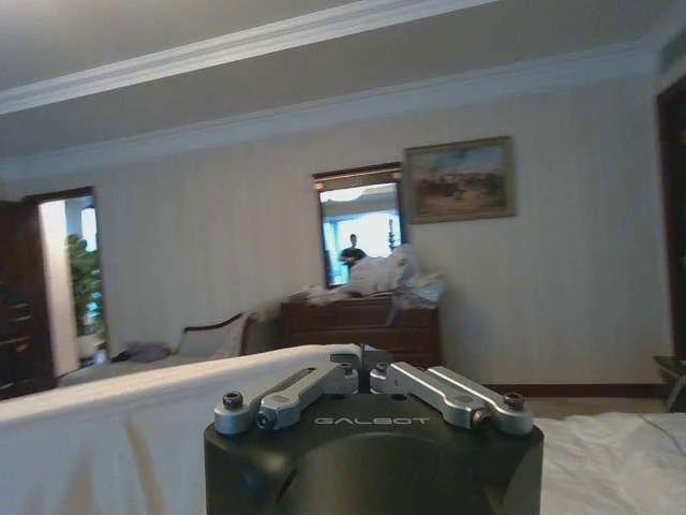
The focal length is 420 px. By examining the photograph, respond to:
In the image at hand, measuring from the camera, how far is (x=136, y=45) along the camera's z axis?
2611 millimetres

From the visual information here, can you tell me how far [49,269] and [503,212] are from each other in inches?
184.61

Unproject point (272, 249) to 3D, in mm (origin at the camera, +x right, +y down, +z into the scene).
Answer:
(-569, -93, 3705)

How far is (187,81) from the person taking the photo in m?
2.88

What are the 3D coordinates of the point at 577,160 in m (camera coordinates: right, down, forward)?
(1.751, -0.728, 3.048)

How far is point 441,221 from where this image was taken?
3.32 m

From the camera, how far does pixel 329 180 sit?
349.7 centimetres

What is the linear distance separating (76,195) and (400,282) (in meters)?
3.47

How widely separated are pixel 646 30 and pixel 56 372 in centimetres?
615.6

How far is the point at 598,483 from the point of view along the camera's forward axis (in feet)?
3.29

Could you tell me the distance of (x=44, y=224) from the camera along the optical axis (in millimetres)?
4564

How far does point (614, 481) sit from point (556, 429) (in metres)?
0.32

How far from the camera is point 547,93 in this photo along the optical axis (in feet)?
10.12

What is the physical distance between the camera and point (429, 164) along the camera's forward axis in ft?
10.92

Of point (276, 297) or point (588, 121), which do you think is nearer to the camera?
point (588, 121)

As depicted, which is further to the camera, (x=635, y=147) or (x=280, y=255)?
(x=280, y=255)

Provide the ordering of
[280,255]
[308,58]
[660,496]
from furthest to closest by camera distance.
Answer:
[280,255]
[308,58]
[660,496]

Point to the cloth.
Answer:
(161, 428)
